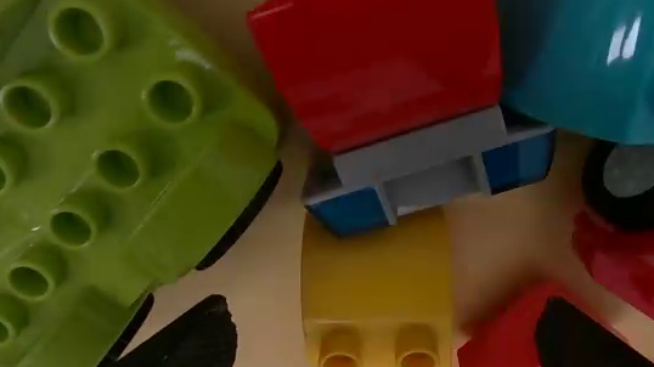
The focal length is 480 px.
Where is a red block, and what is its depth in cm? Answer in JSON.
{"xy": [379, 49], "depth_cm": 7.0}
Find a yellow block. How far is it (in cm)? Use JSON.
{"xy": [377, 287], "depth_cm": 9.5}
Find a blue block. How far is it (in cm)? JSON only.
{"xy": [631, 16], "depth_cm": 6.6}
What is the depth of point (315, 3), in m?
0.065
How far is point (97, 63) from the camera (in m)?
0.076
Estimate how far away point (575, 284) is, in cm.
11.9
